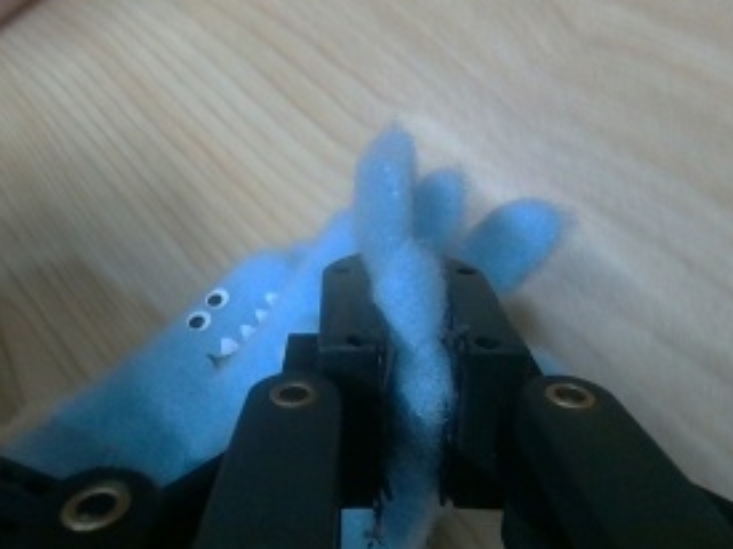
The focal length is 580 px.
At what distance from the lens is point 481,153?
6.21 inches

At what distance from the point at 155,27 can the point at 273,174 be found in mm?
88

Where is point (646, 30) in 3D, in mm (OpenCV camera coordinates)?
(77, -67, 162)

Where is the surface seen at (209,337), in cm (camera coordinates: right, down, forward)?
(-3.2, 1.3, 11.5)

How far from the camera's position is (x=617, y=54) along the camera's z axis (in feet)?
0.528

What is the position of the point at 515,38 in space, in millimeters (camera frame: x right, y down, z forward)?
(43, -69, 171)

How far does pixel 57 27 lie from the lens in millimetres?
222

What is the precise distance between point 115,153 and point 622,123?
153 mm

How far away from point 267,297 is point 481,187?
0.065m

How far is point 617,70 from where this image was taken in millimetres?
159

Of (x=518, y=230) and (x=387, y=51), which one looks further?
(x=387, y=51)

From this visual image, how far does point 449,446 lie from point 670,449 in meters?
0.065

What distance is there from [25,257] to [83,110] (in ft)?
0.187

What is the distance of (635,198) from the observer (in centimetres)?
14.3

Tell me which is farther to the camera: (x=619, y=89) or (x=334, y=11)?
(x=334, y=11)

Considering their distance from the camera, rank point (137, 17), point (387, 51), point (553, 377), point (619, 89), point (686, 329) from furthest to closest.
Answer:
point (137, 17)
point (387, 51)
point (619, 89)
point (686, 329)
point (553, 377)

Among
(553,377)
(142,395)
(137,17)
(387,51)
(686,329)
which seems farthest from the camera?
(137,17)

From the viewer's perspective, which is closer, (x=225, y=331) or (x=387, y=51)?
(x=225, y=331)

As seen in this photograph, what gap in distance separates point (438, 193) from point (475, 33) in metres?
0.068

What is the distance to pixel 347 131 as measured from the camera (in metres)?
0.170

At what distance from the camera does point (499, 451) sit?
76 millimetres

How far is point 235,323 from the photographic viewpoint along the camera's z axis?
0.118 m

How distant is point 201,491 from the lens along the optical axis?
0.063 metres
